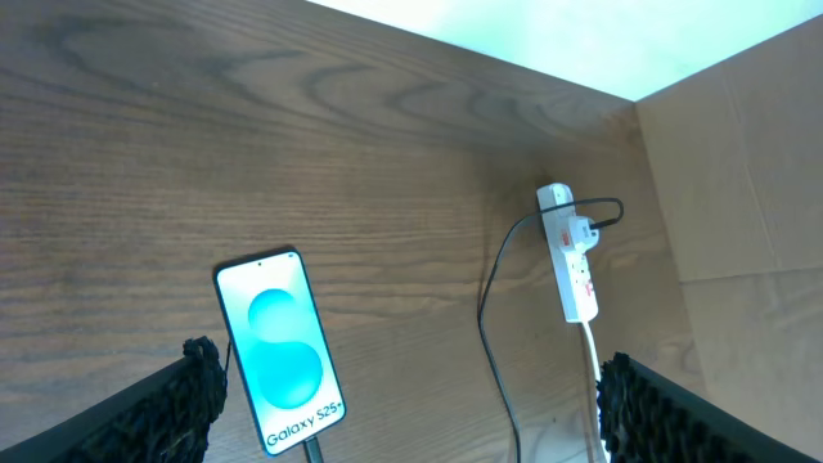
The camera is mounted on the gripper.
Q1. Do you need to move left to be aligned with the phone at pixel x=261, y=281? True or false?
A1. True.

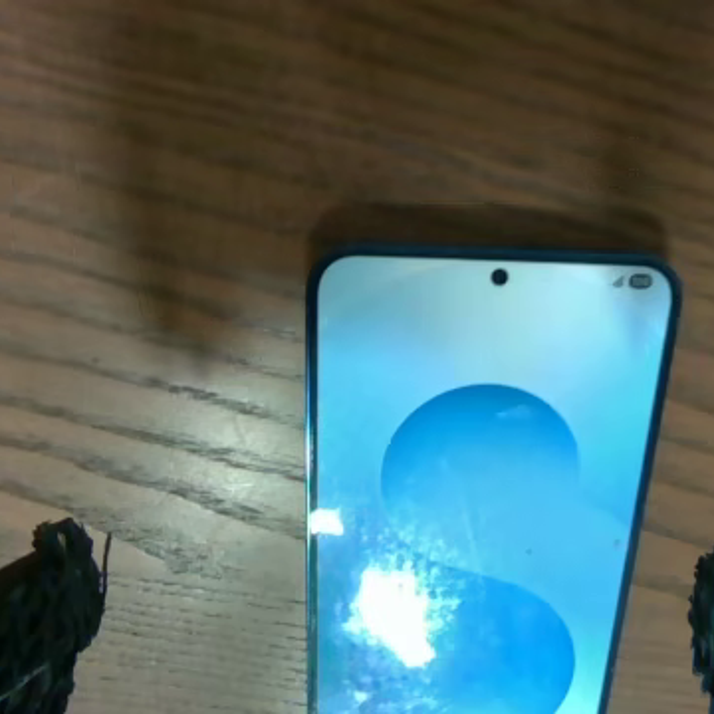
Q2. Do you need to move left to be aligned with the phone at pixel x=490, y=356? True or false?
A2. False.

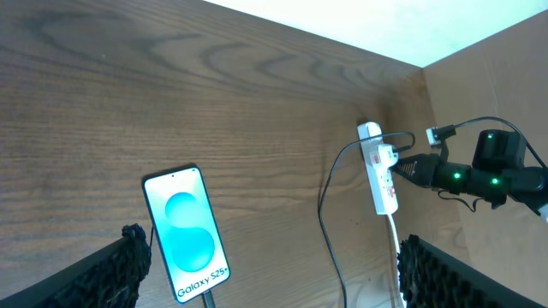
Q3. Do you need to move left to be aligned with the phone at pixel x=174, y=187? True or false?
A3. True.

